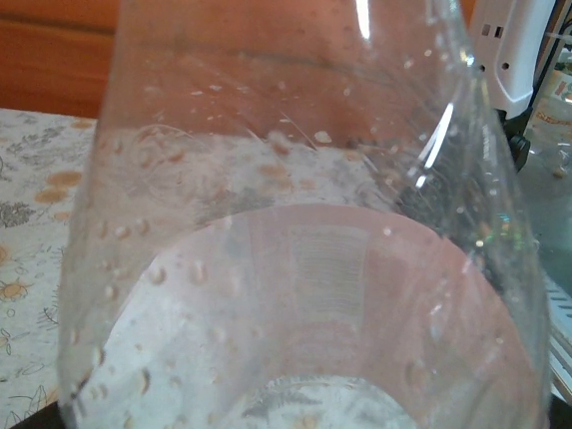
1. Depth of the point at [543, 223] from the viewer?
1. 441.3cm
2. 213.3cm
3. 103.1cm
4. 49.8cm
4
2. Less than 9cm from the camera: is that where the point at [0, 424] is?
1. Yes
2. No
2
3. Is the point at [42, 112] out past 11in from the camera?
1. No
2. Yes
2
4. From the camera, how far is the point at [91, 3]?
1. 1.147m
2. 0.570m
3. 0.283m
2
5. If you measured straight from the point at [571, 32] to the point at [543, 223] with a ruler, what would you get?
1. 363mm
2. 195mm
1
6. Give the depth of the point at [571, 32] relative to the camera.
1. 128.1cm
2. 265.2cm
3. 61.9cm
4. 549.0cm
3
